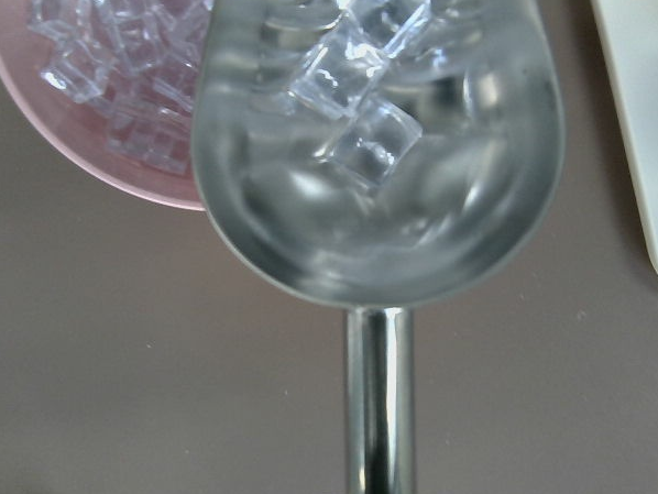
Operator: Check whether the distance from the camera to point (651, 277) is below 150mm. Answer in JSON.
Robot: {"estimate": false}
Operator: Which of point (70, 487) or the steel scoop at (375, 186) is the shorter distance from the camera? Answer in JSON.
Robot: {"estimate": "steel scoop at (375, 186)"}
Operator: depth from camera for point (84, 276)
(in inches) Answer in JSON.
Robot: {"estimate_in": 11.7}
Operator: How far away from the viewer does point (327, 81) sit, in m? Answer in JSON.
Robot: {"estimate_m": 0.138}
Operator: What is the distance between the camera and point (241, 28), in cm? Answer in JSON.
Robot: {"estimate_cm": 14.4}
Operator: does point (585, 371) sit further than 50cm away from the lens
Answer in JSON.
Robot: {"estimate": false}
